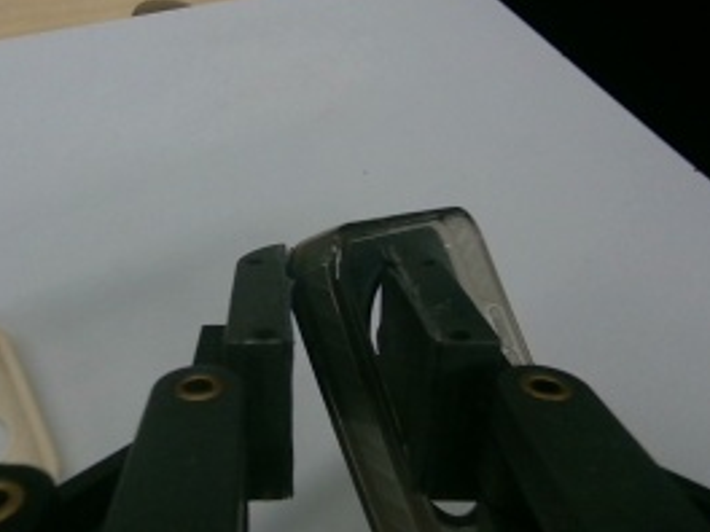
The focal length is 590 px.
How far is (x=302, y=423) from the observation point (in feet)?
0.724

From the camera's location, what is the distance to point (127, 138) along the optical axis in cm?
26.5

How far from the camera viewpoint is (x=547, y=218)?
33.8 cm

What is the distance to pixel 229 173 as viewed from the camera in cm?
27.5

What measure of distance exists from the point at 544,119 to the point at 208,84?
0.718 ft

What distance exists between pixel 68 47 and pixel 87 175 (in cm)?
8.8

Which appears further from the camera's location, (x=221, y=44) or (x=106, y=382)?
(x=221, y=44)

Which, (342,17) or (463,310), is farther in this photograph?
(342,17)

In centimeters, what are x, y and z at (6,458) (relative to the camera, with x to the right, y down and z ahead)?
(-11.1, 6.1, 17.4)

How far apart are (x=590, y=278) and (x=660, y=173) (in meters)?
0.125

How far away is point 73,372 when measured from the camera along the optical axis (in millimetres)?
198

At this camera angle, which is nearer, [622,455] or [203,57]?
[622,455]

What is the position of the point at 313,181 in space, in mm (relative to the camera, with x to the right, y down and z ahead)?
(-22, -42, 291)

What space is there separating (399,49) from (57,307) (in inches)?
10.77

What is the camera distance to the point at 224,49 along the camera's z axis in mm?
325

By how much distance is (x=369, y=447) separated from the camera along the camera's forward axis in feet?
0.304

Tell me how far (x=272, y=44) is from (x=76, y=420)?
0.803 feet

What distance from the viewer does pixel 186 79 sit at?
0.301 metres

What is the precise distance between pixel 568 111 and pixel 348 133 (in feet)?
0.564

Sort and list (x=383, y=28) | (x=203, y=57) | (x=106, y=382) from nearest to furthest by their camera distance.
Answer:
1. (x=106, y=382)
2. (x=203, y=57)
3. (x=383, y=28)

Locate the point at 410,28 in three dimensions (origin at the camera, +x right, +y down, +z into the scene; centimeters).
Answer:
(3.6, -16.2, 40.1)

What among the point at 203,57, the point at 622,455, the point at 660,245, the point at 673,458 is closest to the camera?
the point at 622,455

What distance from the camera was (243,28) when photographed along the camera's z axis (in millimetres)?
341
